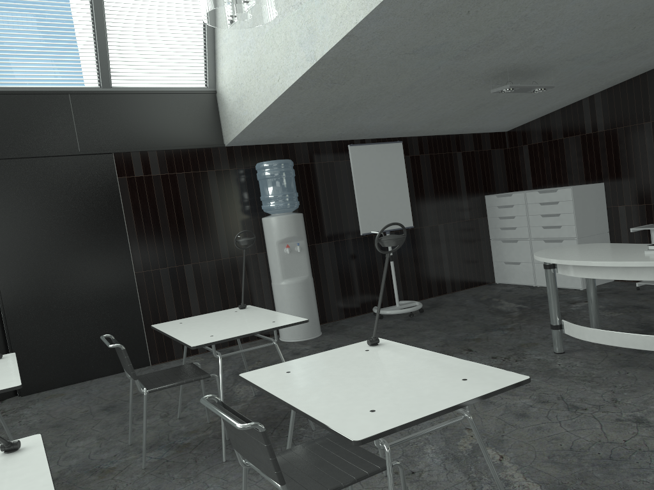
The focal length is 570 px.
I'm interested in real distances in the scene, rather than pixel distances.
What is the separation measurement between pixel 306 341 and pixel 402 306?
126cm

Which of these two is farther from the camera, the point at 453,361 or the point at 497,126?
the point at 497,126

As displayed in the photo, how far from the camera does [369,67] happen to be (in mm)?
4275

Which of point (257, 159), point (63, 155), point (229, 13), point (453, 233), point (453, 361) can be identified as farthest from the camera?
point (453, 233)

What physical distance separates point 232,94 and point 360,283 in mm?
2516

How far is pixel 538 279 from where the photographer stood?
22.6 feet

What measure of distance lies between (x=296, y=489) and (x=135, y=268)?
12.4 feet

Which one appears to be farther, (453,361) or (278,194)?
(278,194)

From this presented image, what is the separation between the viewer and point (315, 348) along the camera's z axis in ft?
17.1

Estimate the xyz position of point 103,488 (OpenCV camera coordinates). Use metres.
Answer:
(-1.15, 1.26, 2.92)

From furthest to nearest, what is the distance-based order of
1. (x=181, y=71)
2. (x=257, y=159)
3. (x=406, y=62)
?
1. (x=257, y=159)
2. (x=181, y=71)
3. (x=406, y=62)

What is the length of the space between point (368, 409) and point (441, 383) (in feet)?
1.00

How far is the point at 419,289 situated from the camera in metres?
6.88

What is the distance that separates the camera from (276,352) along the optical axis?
5230 millimetres

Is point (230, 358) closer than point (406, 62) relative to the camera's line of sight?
No

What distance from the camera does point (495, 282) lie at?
751 cm

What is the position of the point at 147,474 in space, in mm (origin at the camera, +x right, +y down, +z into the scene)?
(-955, 1224, 3019)

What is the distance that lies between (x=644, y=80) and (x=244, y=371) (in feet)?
16.8

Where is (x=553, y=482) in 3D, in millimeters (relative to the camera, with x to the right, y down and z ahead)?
(985, 1032, 2463)

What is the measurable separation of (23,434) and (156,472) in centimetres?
141

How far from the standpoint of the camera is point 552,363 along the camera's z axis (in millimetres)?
3981

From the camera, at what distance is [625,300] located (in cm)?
561

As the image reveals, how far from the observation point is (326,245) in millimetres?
6211
